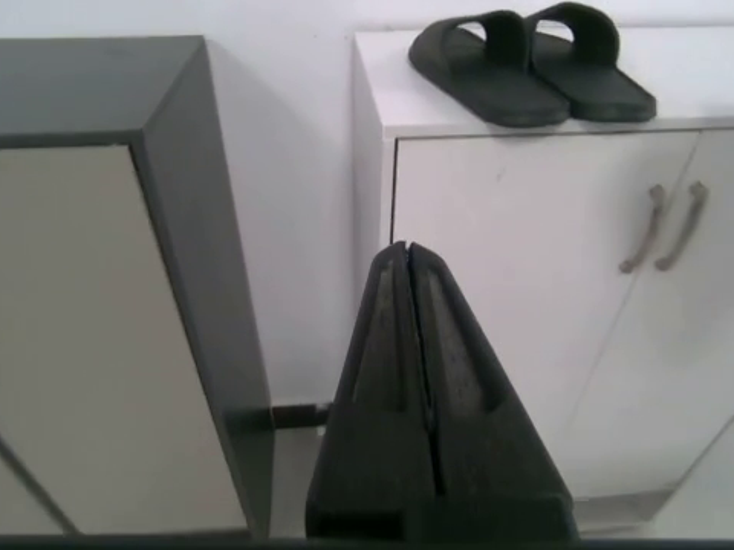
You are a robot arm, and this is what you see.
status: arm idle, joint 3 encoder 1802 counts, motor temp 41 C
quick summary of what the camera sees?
A closed black gripper points toward two cabinets against a white wall, with a pair of black slide slippers on top of the right-hand one.
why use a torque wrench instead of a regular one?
It lets you tighten a fastener to a set torque so it isn't left loose or overtightened.
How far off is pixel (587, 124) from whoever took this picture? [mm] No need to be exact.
Roughly 394 mm
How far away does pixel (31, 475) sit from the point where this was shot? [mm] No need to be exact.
Roughly 635 mm
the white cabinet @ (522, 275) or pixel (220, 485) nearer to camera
The white cabinet @ (522, 275)
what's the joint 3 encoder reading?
The joint 3 encoder reads 1802 counts.
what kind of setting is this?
It's indoors, in a room with cabinets standing by a white wall.
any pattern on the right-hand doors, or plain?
Plain, no pattern
